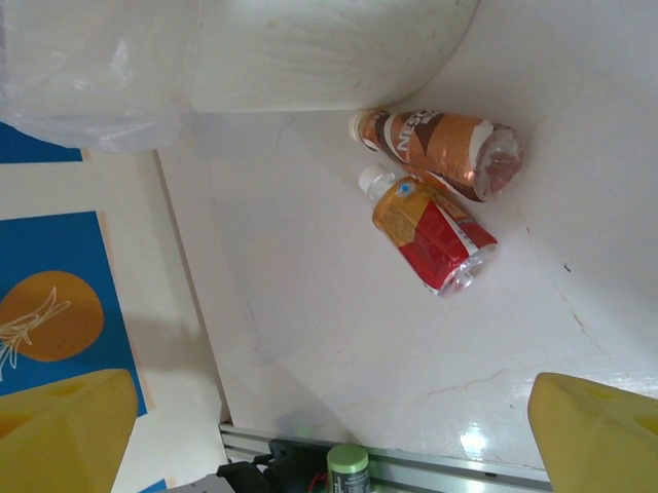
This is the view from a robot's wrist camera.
Q1. From the camera's point of view, which is nearer: point (560, 390) or point (325, 363)?
a: point (560, 390) b: point (325, 363)
A1. a

Q2. How far into the scene is point (141, 414), counting from the camera?
a: 3622 millimeters b: 758 millimeters c: 2150 millimeters d: 1277 millimeters
A2. b

Q3. Find the depth of point (102, 428).
a: 82 millimeters b: 43 millimeters
A3. a

Q4. For this image, determine the depth of point (33, 21).
a: 77 millimeters b: 152 millimeters c: 301 millimeters
A4. b

Q5. From where the camera is, is point (96, 381) the more distant one compared to point (344, 407)?
a: No b: Yes
A5. a

Q6. Report the point-to-point distance between point (560, 390) and point (344, 407).
a: 120 millimeters b: 466 millimeters c: 236 millimeters
A6. b

